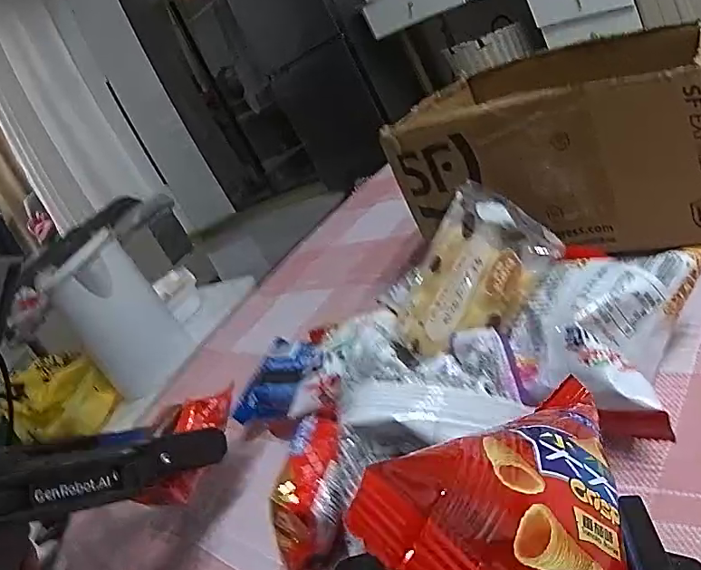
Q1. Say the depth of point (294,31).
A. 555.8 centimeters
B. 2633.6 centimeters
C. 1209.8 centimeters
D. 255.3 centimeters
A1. D.

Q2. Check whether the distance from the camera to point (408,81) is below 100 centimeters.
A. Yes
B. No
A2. B.

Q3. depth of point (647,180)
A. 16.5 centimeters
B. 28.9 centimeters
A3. B.

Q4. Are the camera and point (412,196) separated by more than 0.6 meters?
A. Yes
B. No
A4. B.

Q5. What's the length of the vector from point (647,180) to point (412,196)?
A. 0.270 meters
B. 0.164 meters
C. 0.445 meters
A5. B.

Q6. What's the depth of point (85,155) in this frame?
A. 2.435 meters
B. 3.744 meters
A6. B.

